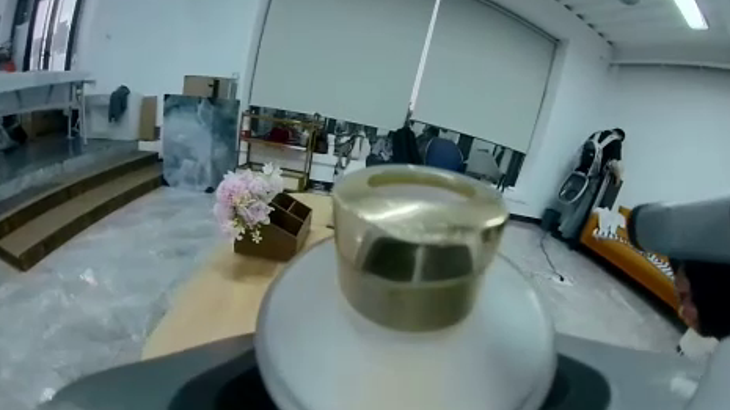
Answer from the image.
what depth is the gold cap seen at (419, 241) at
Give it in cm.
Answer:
6.0cm
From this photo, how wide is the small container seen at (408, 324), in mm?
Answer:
45mm
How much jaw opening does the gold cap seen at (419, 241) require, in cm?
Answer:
4.8cm
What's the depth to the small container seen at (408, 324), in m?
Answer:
0.063m
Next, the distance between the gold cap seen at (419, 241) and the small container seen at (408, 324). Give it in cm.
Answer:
2.5cm
